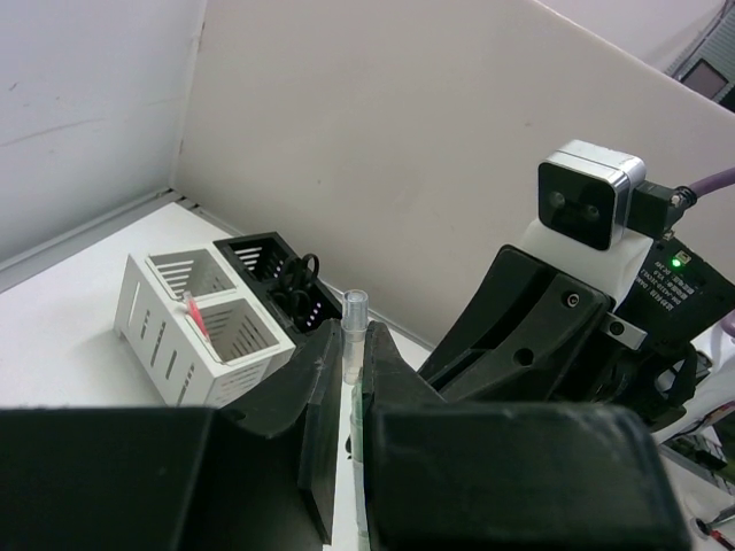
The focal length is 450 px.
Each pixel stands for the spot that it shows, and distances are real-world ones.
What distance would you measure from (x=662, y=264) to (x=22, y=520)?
0.287 metres

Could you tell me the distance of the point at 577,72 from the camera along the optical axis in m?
0.624

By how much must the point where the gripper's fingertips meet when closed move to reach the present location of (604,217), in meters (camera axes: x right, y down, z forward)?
(0.109, -0.045, 0.047)

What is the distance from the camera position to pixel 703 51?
1509mm

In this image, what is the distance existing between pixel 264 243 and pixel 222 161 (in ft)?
0.948

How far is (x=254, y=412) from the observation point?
0.074 m

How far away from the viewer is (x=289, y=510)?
65mm

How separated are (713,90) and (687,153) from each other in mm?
1283

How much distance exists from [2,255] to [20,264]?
2.5 centimetres

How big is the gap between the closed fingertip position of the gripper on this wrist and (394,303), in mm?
750

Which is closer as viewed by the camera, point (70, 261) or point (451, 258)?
point (70, 261)

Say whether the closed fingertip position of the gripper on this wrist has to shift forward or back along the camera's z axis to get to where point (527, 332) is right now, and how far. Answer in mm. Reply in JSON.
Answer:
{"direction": "forward", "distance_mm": 47}

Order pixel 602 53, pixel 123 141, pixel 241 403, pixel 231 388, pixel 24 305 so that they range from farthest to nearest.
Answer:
pixel 123 141 > pixel 602 53 > pixel 24 305 > pixel 231 388 > pixel 241 403

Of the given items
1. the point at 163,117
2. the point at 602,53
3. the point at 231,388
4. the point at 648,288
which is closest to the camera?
the point at 648,288

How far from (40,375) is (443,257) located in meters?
0.616

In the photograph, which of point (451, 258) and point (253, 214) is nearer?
point (451, 258)

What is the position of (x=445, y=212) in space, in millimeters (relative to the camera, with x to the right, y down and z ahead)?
(129, -119, 779)

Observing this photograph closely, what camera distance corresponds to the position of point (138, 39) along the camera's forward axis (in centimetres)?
61.8

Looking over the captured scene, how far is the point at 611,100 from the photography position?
63.0 centimetres

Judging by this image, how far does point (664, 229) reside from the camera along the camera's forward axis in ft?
0.638

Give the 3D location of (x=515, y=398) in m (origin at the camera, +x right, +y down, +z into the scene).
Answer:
(0.064, 0.052, 0.197)

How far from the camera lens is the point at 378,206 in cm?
80.4

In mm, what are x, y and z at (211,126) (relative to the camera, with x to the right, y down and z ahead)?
(-287, -280, 808)

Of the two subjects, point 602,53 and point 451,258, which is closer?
point 602,53

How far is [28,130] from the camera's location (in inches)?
21.02

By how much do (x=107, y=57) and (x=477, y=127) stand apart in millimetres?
528

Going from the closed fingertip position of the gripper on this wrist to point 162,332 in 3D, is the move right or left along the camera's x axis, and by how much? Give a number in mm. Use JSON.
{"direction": "left", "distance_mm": 220}
